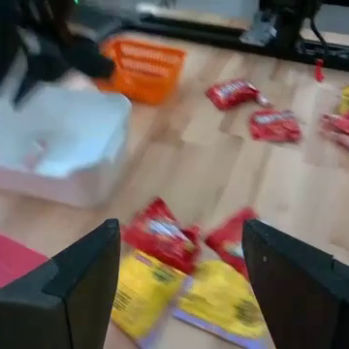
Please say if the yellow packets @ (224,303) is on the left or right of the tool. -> Looks like right.
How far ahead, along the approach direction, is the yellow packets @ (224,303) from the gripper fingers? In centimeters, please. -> That'd be 14.0 cm.
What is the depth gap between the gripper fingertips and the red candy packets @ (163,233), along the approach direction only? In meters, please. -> I'd say 0.202 m.
